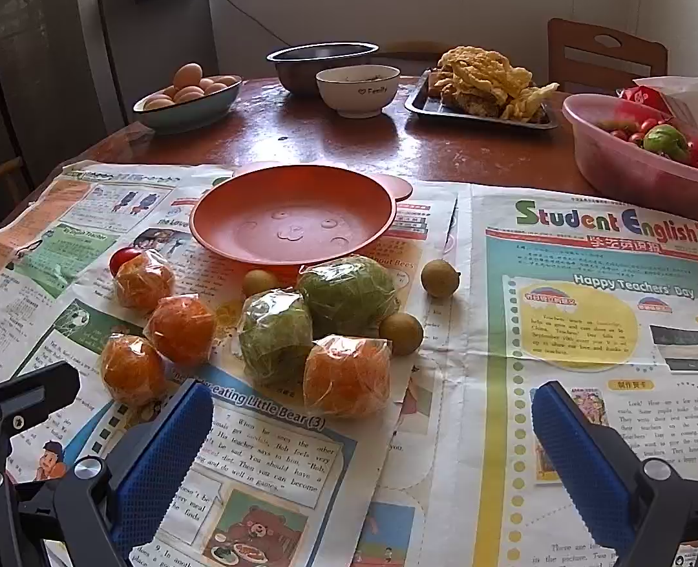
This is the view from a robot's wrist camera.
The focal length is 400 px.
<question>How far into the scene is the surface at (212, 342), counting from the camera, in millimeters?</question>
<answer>213</answer>
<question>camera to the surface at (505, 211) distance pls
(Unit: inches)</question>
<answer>12.1</answer>
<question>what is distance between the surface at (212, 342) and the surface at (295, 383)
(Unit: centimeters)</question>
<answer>5.3</answer>
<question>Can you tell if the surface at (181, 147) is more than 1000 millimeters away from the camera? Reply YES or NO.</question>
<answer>NO.</answer>
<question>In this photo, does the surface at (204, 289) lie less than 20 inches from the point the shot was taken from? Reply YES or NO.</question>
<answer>YES.</answer>
